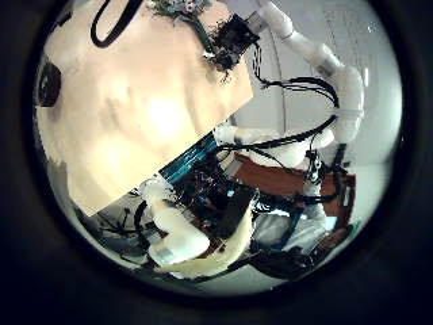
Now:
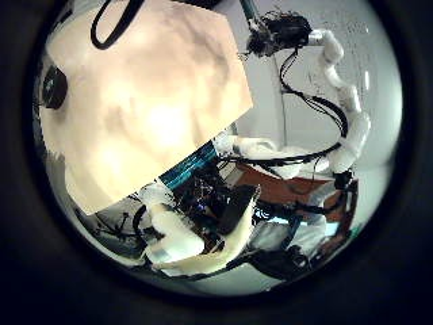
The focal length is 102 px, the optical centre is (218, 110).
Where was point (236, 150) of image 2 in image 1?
[237, 142]
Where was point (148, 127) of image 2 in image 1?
[144, 121]
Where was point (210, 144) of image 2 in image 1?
[210, 135]
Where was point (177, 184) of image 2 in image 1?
[178, 178]
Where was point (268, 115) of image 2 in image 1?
[267, 106]
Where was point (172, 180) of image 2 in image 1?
[172, 174]
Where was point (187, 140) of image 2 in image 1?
[186, 132]
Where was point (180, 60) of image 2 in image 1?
[177, 48]
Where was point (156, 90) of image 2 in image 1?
[152, 80]
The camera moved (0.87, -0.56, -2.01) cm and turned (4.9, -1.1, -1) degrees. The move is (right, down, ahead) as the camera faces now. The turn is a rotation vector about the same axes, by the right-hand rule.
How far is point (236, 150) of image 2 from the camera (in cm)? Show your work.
Same point in image 1: (237, 142)
Lens distortion: small
Corrected for the turn = (237, 142) rotated by (-4.9, 1.1, 1) degrees = (239, 152)
Shift in x = 239 − 236 = 3 px, too small to triangulate
Estimated depth ≈ 47.7 cm
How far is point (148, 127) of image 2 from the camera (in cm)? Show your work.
Same point in image 1: (144, 121)
Lens distortion: too large to triangulate
Estimated depth ≈ 30.3 cm
